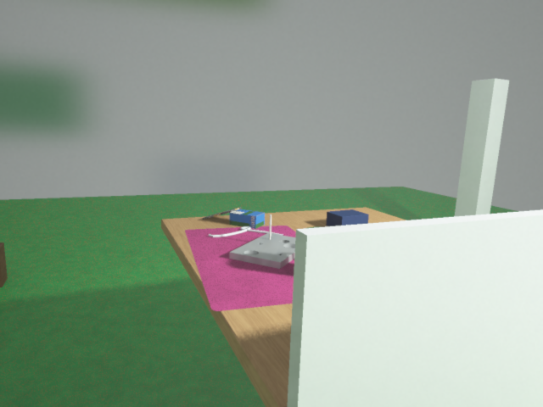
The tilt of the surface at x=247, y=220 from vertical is 0°.
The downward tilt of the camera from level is 11°.
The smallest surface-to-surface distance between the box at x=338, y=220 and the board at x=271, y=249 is 0.18m.
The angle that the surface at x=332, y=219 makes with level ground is 89°.
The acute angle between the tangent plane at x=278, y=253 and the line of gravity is 90°.
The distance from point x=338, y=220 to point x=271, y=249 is 0.32m.
